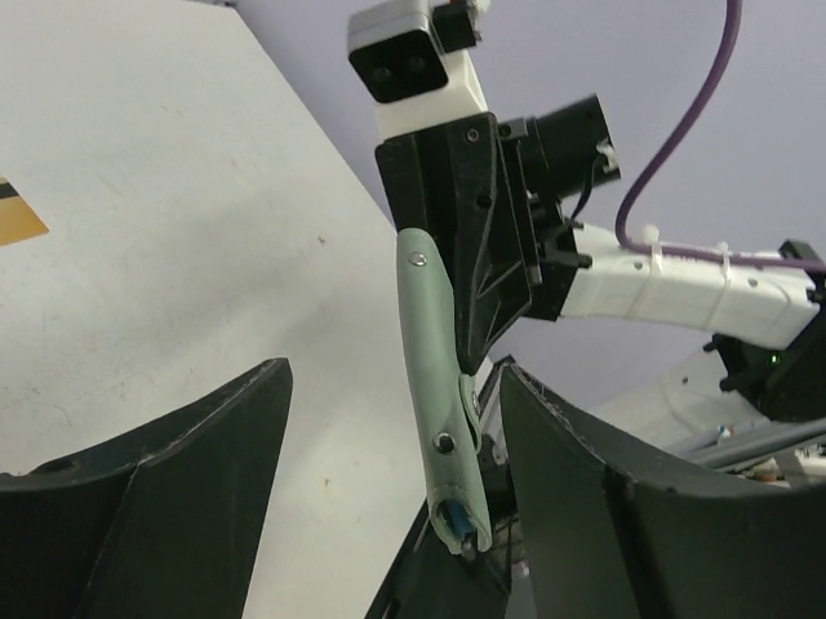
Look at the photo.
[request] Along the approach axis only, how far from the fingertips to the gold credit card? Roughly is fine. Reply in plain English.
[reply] The forward distance from the fingertips along the gripper's axis to the gold credit card is 0.21 meters.
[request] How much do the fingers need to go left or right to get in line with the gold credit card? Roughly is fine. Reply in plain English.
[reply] The horizontal offset in the image from the tool tip to the gold credit card is 0.30 meters to the left.
